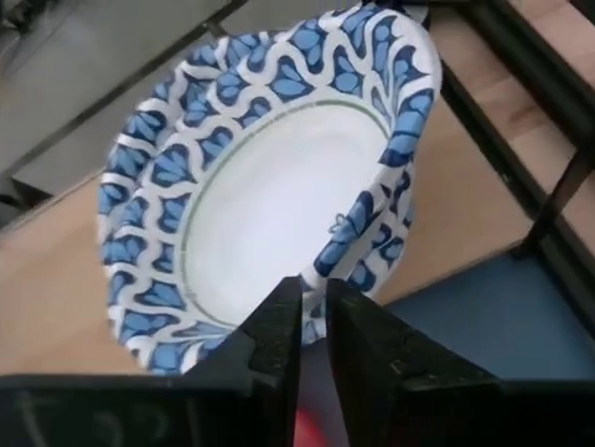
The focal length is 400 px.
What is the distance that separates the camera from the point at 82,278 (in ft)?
1.111

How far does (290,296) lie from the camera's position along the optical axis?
9.2 cm

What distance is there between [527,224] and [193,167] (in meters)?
0.188

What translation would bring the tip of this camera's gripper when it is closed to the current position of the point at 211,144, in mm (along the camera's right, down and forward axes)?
(-55, -66, 127)

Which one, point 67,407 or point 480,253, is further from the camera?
point 480,253

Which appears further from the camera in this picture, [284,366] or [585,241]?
[585,241]

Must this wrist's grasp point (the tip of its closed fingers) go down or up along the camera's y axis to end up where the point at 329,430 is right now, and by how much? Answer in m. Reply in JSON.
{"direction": "down", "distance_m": 0.113}

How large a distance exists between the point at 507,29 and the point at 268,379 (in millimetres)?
323

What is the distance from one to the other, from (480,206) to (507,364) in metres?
0.090

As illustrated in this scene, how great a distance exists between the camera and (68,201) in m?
0.385

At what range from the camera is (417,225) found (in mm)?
245

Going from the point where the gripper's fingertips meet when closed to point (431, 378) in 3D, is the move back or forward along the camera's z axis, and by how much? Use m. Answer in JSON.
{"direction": "back", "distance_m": 0.051}

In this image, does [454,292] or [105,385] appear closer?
[105,385]

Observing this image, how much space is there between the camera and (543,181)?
26.5 centimetres

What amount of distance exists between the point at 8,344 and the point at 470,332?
392mm

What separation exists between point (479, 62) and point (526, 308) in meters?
0.183

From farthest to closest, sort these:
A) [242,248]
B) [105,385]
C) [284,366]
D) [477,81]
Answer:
[477,81], [242,248], [284,366], [105,385]

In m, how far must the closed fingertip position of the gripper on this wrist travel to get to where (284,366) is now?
0.048

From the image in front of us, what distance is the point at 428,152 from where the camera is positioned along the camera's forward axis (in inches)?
10.14

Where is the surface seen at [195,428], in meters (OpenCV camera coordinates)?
(-0.009, 0.019, 0.036)

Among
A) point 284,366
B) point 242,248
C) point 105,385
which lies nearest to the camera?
point 105,385

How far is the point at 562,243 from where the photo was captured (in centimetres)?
23.4

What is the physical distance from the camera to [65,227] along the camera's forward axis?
0.371 metres

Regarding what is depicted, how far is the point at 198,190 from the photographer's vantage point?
0.236 metres

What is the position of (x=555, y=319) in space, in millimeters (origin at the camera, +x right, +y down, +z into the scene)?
(144, 54, 232)

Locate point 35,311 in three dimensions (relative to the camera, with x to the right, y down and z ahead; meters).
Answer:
(-0.242, 0.081, 0.352)
